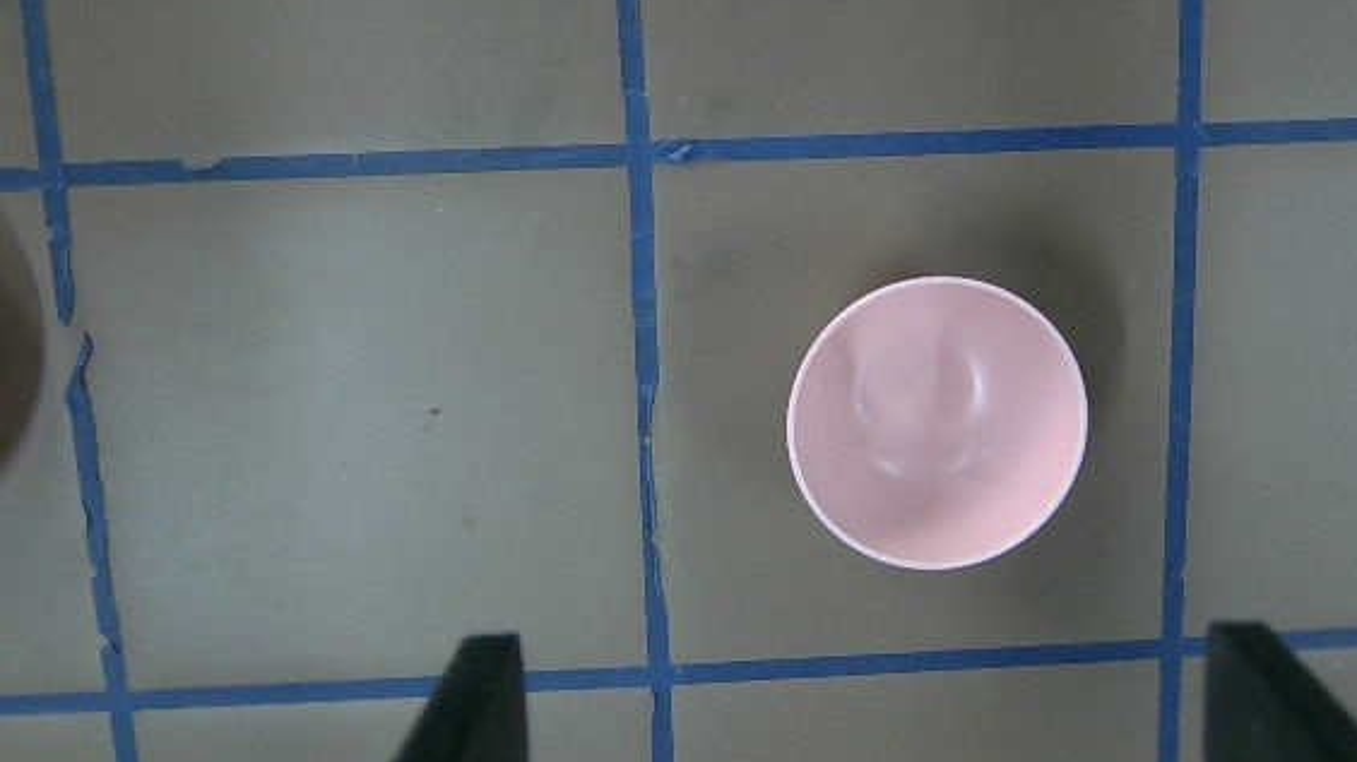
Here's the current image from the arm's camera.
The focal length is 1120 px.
In reality, the bowl is 11.9 centimeters wide.
The distance from the camera to the bowl is 49.3 centimeters.
